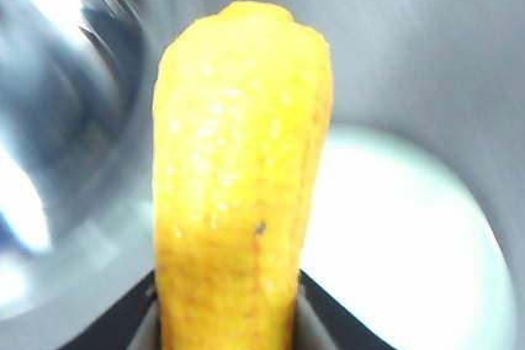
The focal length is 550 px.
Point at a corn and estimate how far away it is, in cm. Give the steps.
Location: (243, 91)
Endpoints: (155, 237), (303, 237)
Size in the image = 303 - 155 = 148 px
True size ~ 2.9 cm
Distance = focal length * true size / size in the image = 550 * 2.9 / 148 = 10.8 cm
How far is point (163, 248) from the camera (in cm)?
10.8
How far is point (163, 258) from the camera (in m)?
0.108
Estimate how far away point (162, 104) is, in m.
0.107
